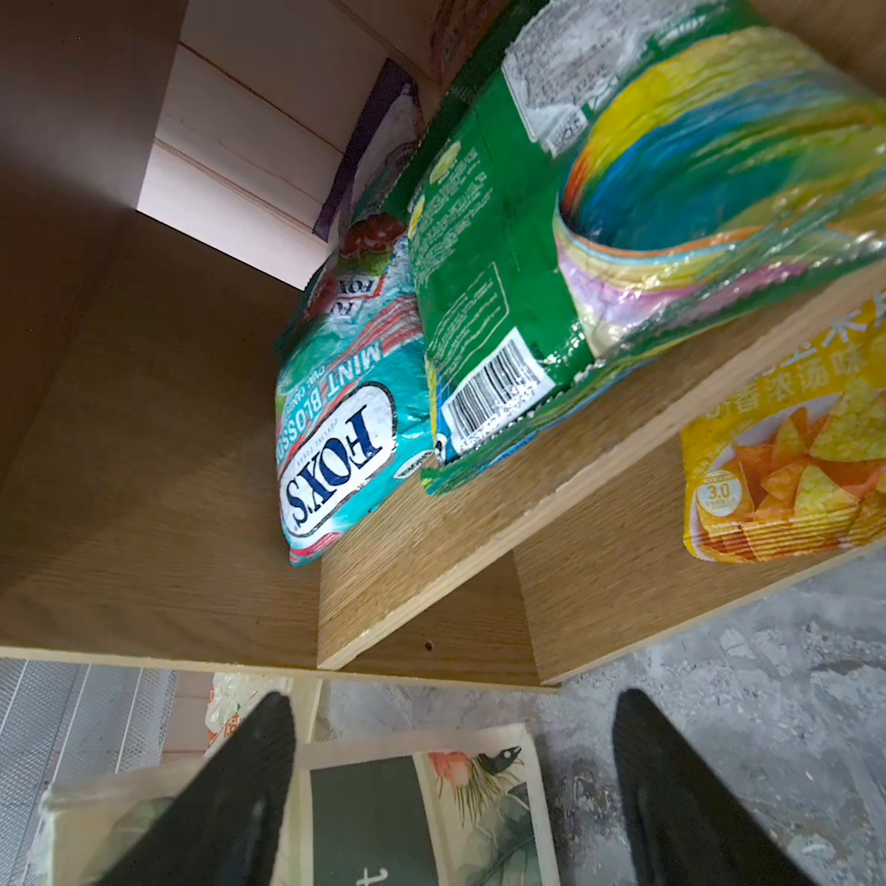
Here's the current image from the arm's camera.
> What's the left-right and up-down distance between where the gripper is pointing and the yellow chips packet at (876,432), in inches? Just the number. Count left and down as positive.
[-6.5, -0.2]
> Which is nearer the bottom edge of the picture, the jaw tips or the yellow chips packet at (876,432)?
the jaw tips
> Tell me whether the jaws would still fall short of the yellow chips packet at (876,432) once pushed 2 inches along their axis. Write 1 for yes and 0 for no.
1
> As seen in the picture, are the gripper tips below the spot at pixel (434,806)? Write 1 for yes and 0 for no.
0
